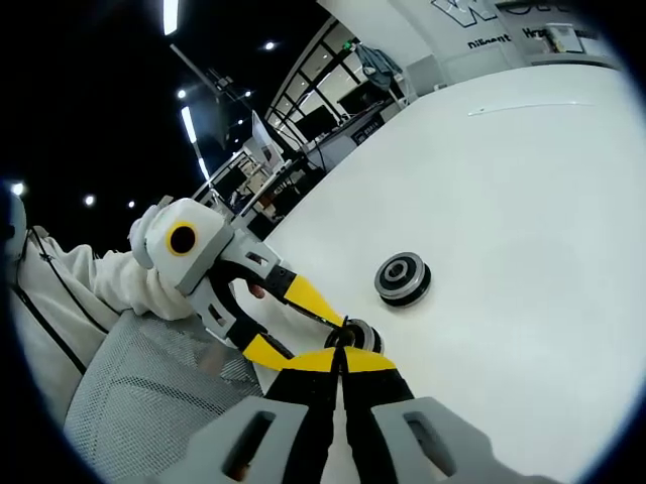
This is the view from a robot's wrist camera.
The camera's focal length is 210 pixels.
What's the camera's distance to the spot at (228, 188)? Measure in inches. Approx. 129.6 inches
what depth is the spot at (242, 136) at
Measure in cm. Approx. 425.7 centimeters
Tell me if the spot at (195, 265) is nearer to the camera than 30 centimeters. Yes
